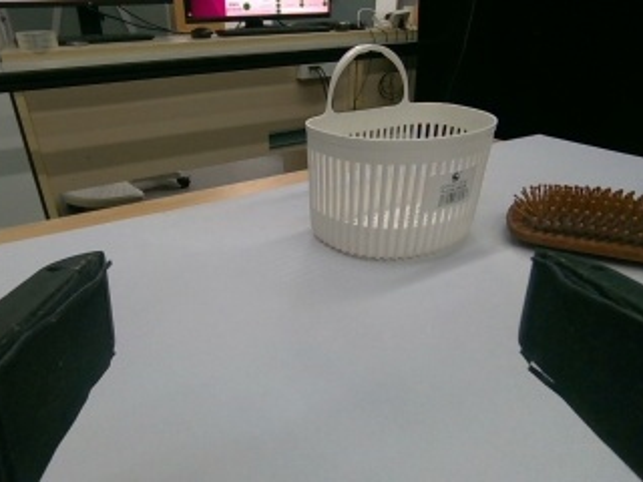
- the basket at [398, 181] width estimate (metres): 0.14
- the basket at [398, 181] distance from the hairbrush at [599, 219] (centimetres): 18
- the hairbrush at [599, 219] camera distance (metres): 0.35
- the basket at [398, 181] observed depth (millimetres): 317
